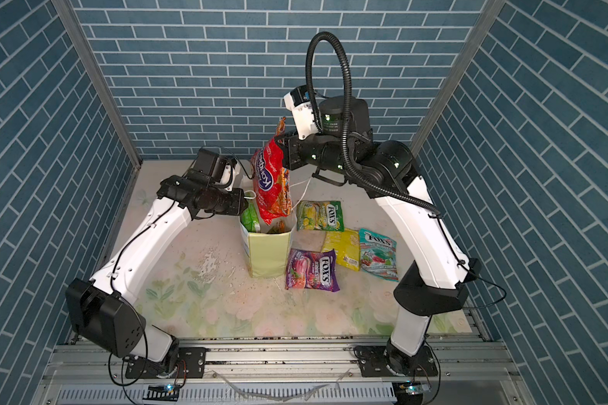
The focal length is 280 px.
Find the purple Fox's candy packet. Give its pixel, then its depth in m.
(305, 269), 0.880 m
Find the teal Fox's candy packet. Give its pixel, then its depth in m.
(379, 260), 0.895 m
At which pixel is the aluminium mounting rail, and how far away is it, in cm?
(240, 375), 74.5 cm
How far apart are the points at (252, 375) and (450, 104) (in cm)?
108.5
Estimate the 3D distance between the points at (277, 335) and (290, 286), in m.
0.14
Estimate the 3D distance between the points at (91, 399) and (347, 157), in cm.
84.4
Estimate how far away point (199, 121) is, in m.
1.11
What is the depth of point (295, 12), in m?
0.82
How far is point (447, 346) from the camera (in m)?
0.79
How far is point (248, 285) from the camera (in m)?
0.89
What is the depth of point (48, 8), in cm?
75.8
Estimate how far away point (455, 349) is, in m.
0.79
